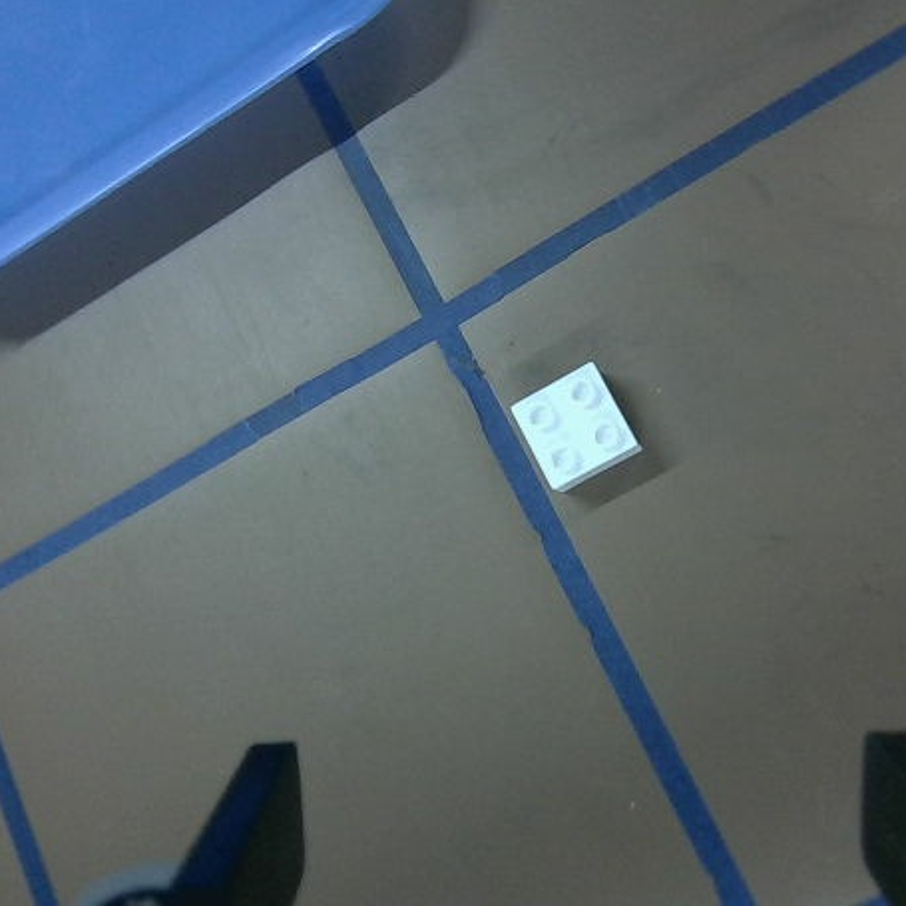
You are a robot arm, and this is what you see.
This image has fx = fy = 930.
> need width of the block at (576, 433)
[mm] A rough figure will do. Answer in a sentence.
Side to side, the width of the block at (576, 433) is about 31 millimetres.
